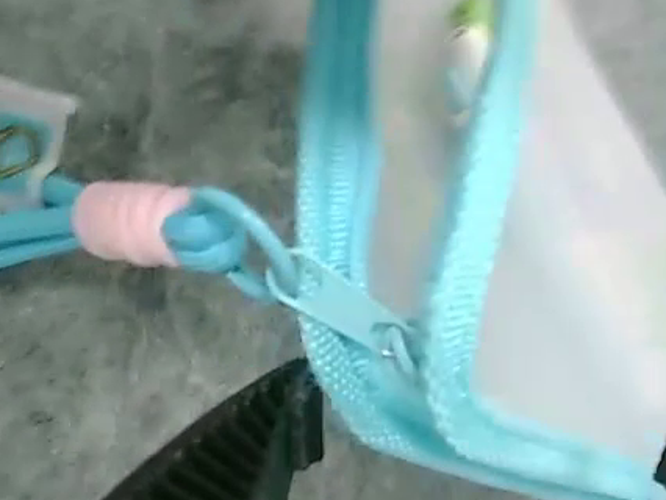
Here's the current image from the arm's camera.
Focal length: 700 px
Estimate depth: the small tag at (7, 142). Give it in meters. Approximately 0.177 meters.
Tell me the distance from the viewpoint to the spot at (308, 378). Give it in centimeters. Approximately 12.6 centimeters.
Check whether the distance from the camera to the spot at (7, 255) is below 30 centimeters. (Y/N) Y.
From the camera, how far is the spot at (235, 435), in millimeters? Approximately 108 millimeters.
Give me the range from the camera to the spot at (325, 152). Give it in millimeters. Approximately 135 millimeters.
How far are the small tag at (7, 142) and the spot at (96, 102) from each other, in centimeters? Approximately 2.5 centimeters.
